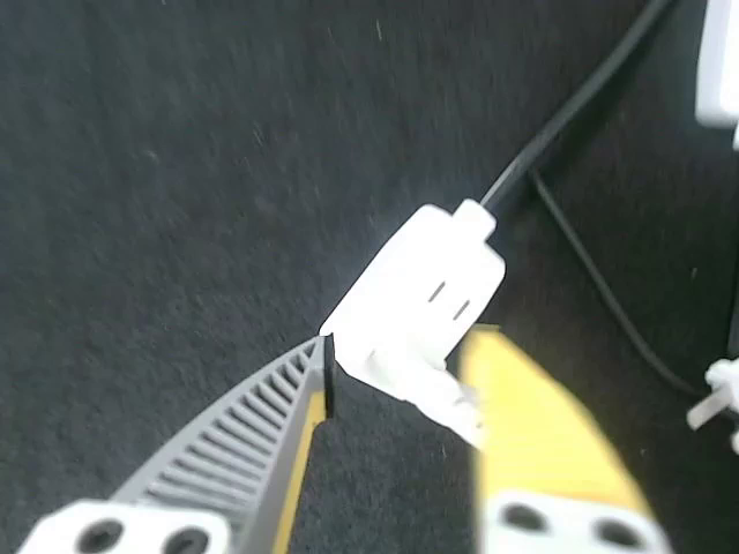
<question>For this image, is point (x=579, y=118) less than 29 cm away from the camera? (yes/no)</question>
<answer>Yes</answer>
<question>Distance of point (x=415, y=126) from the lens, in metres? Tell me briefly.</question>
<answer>Point (x=415, y=126) lies at roughly 0.159 m from the camera.</answer>
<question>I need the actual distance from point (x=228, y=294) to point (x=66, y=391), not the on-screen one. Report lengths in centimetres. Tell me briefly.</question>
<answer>In the real scene, point (x=228, y=294) and point (x=66, y=391) are separated by 6.5 cm, point to point.</answer>
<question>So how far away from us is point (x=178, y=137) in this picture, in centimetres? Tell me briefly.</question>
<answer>From the viewpoint of this photo, point (x=178, y=137) is 16.7 cm away.</answer>
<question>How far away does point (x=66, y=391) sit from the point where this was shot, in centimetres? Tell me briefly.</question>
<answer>The camera sees point (x=66, y=391) at a depth of 17.6 cm.</answer>
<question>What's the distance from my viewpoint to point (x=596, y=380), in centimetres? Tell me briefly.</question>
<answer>Seen from the camera, point (x=596, y=380) lies at a depth of 15.7 cm.</answer>
